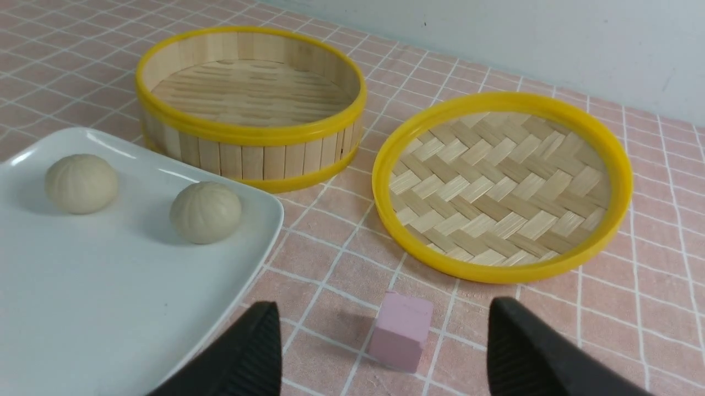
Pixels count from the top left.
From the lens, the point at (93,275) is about 36.0 cm away.
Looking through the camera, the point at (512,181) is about 47.7 cm away.
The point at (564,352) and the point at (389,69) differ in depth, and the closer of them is the point at (564,352).
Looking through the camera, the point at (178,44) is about 53.2 cm away.
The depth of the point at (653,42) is 64.9 cm.
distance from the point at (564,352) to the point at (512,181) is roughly 40.5 cm
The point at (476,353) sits 35.6 cm from the camera.
